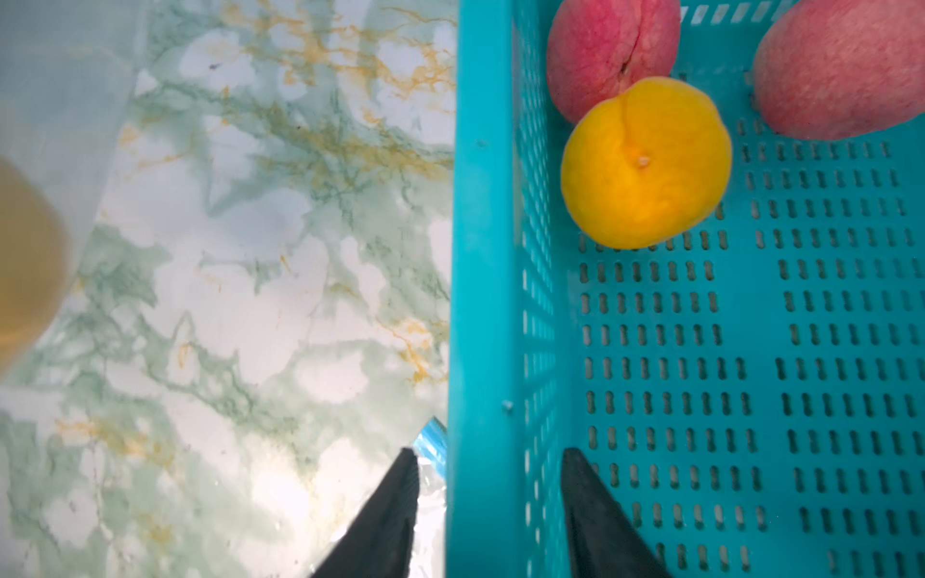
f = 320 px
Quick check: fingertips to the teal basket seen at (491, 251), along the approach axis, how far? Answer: 1.1 centimeters
